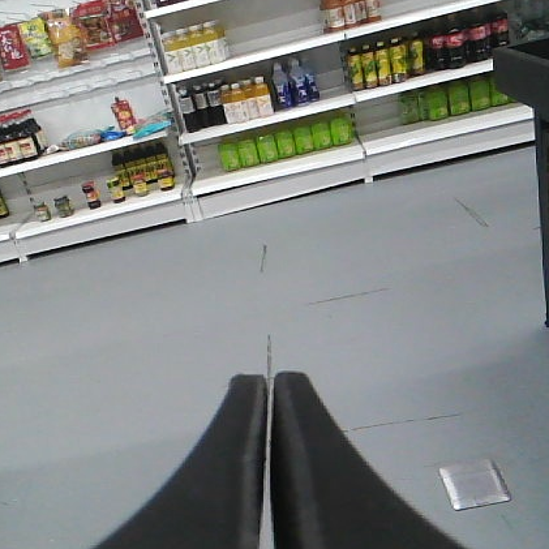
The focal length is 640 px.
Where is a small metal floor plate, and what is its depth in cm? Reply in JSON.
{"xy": [474, 483], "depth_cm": 133.0}
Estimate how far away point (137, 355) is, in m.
2.155
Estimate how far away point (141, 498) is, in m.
1.515
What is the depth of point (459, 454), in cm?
141.0
